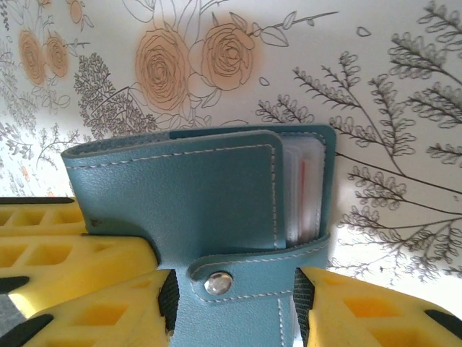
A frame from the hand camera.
[request] Taking x as the pixel column, increasing rightward, which object would argmin over x return: the metal snap located at (x=218, y=283) or the credit cards located at (x=303, y=189)? Format: JSON
[reply] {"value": "the metal snap"}
[request] In Hebrew reading order, which of the credit cards located at (x=303, y=189) or the metal snap located at (x=218, y=283) would be read first? Format: JSON
[reply] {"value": "the credit cards"}
[request] Suppose the wrist-camera picture is spun 180 degrees. Of the metal snap located at (x=218, y=283) or the credit cards located at (x=303, y=189), which ends up closer to the image's bottom? Format: JSON
[reply] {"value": "the credit cards"}
